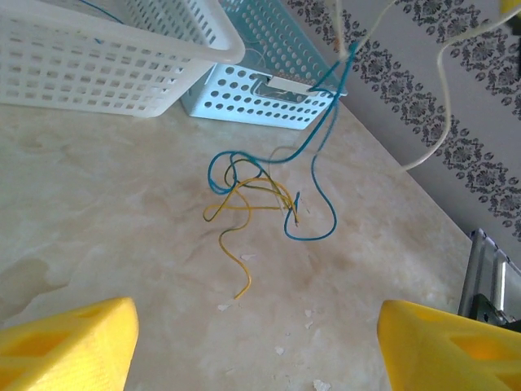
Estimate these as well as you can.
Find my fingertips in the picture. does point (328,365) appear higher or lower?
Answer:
lower
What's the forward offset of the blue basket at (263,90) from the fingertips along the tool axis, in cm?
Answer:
29.1
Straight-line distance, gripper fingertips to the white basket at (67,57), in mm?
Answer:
206
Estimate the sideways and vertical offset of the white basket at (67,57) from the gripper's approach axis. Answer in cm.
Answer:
12.3 to the left, 6.4 up
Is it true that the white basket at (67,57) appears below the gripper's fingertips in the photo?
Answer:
nope
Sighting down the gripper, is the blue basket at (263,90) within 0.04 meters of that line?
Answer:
yep
